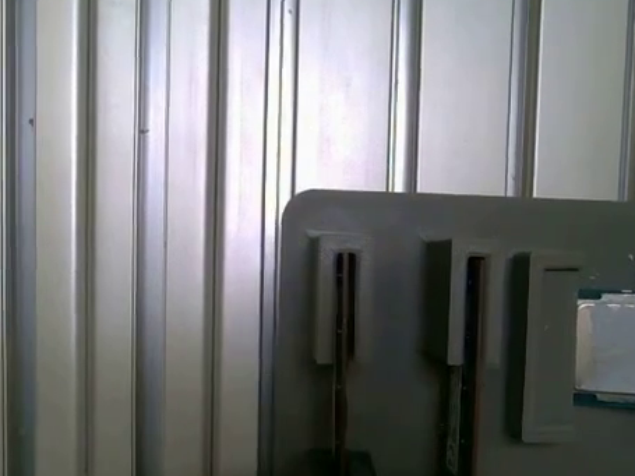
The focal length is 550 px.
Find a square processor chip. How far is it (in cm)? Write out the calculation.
Position in the image: (631, 346)
Opposite edges: (631, 408), (634, 292)
Size in the image = √((634 − 631)² + (408 − 292)²) = 116 px
Physical size ≈ 3.6 cm
Distance from the camera = focal length × physical size ÷ size in the image = 550 × 3.6 ÷ 116 = 17.1 cm
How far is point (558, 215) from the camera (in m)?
0.171
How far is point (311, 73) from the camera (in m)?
0.170
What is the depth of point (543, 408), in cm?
16.7
